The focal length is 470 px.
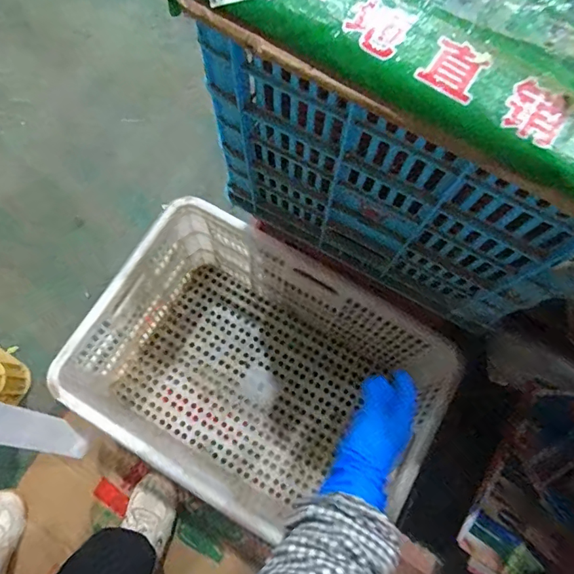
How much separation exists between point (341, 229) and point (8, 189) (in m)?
0.97

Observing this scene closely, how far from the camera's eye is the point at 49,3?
1.41 metres

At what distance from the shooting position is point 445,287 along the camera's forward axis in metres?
0.66

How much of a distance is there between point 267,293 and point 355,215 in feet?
1.82

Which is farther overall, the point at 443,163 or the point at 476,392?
the point at 476,392

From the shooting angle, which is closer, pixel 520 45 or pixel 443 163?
pixel 520 45

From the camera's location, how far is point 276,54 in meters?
0.36

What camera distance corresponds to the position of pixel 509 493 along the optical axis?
81.0 cm

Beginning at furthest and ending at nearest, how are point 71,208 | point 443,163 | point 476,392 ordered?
point 71,208 → point 476,392 → point 443,163

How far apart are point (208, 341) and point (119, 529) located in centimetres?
42.6

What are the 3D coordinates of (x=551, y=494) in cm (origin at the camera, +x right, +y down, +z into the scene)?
(44.4, 34.8, 79.3)

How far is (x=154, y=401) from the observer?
3.461 feet

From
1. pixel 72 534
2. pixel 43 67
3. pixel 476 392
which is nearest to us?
pixel 476 392

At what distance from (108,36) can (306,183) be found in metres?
1.16

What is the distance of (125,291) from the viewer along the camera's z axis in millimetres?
862

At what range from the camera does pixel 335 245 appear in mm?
713

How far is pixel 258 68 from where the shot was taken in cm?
42.4

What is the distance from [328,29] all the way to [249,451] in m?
0.90

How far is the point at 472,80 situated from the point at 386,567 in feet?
1.22

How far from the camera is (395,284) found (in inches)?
28.55

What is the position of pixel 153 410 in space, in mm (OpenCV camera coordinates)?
(-298, 274, 1049)

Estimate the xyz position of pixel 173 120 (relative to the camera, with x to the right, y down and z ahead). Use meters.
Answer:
(-0.299, -0.439, 1.250)
